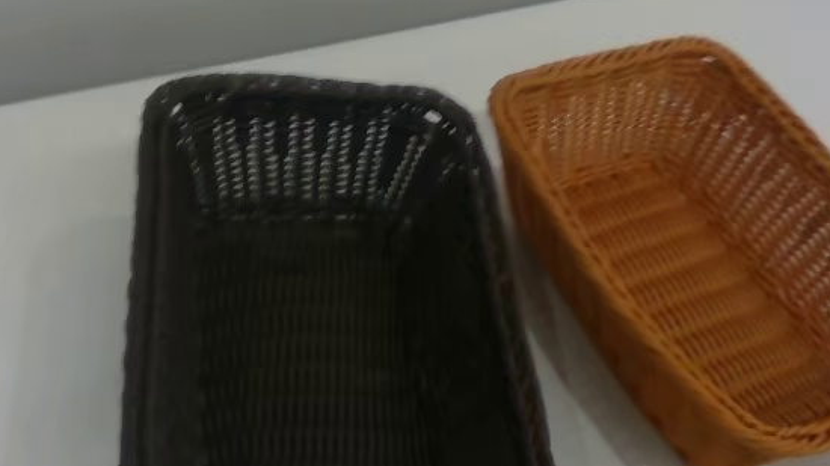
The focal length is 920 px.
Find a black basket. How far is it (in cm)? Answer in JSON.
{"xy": [326, 321], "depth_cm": 58.0}
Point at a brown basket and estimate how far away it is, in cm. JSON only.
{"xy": [681, 240], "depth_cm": 65.7}
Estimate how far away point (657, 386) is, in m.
0.53
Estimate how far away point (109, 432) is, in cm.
53.0
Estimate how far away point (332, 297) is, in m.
0.59
